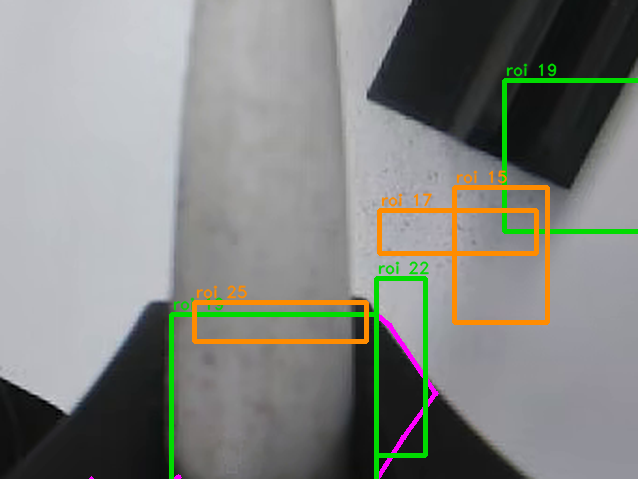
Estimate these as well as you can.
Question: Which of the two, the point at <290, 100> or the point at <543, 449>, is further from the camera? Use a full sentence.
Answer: Looking at the point at <290, 100> and the point at <543, 449>, the one further back is the point at <543, 449>.

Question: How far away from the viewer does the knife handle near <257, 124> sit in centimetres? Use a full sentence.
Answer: The distance between the lens and the knife handle near <257, 124> is 8.7cm.

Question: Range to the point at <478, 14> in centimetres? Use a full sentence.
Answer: From where the picture was taken, the point at <478, 14> is about 31.9cm away.

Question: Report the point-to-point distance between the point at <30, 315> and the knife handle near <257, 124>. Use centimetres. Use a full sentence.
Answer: Going straight from the point at <30, 315> to the knife handle near <257, 124> covers 29.2cm.

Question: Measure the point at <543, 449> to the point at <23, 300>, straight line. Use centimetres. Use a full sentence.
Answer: The vector from the point at <543, 449> to the point at <23, 300> has a length of 20.3cm.

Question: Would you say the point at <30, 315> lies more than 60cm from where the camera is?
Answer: Nope.

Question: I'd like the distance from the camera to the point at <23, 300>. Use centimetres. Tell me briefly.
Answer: The point at <23, 300> is at a depth of 35.6cm.

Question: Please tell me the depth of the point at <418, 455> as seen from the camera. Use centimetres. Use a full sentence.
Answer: The distance from the camera to the point at <418, 455> is 8.2cm.

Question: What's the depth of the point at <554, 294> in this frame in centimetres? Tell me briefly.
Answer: The point at <554, 294> sits 33.5cm from the camera.

